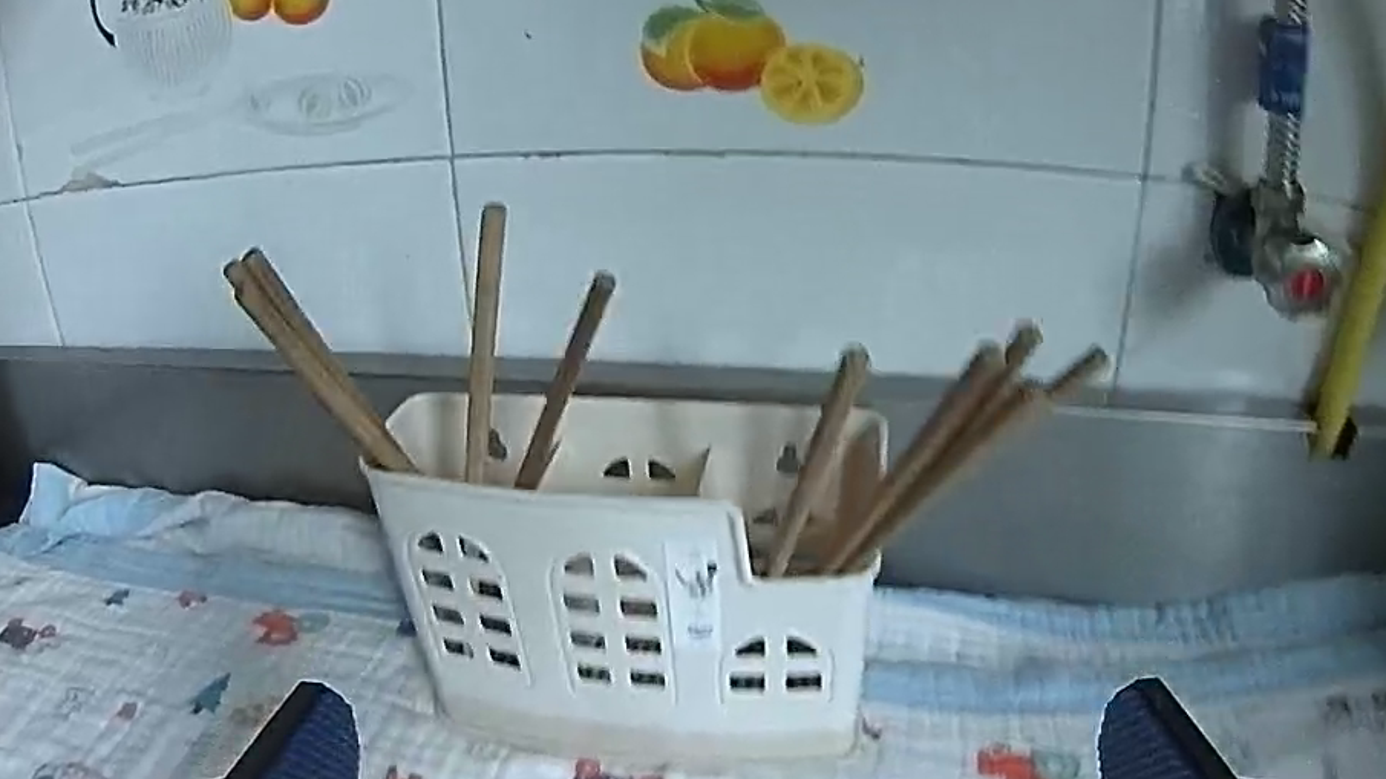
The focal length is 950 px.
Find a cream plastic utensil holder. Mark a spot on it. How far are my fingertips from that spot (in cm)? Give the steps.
Where the fingertips would meet: at (728, 689), depth ≈ 12.9 cm
Cream plastic utensil holder: at (591, 614), depth ≈ 34.8 cm
Forward = object depth - fingertip depth = 34.8 - 12.9 = 21.9 cm
Right of the fingertips ≈ -4.9 cm
Down from the fingertips ≈ 3.3 cm
Straight-line distance = sqrt(forward^2 + right^2 + down^2) = sqrt(21.9^2 + (-4.9)^2 + 3.3^2) = 22.7 cm
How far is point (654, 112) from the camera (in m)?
0.415
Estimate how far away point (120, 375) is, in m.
0.512
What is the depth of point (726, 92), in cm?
40.6
